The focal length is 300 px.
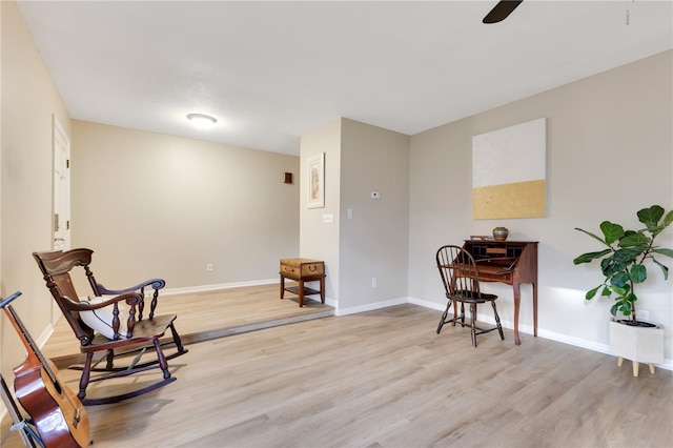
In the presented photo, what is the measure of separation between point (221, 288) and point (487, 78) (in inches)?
186

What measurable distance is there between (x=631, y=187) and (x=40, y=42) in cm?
497

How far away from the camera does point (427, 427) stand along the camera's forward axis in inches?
65.8

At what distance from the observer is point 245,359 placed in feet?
8.30

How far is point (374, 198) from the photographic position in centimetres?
415

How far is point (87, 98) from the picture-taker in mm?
3281

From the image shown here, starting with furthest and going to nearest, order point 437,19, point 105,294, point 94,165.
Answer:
point 94,165 > point 105,294 > point 437,19

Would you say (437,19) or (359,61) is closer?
(437,19)

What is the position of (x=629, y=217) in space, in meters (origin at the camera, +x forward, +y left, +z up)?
(2.56, -2.52, 0.06)

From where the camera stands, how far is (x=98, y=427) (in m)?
1.65

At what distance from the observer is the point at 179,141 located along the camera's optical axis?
4688 millimetres

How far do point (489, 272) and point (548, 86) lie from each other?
196 centimetres

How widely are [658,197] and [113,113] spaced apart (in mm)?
5695

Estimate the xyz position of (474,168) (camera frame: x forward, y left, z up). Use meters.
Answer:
(3.66, -1.70, 0.68)

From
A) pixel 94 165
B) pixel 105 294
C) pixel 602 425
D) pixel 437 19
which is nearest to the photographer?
pixel 602 425

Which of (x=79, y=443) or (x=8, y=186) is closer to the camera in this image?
(x=79, y=443)

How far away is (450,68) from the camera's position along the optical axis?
267 cm

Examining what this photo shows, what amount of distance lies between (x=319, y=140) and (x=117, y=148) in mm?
2874

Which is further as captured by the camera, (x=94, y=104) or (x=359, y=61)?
(x=94, y=104)

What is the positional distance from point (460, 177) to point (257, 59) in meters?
2.76

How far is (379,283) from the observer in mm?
4184

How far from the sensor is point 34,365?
125cm

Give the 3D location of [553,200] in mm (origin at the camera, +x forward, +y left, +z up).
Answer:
(3010, -2200, 240)
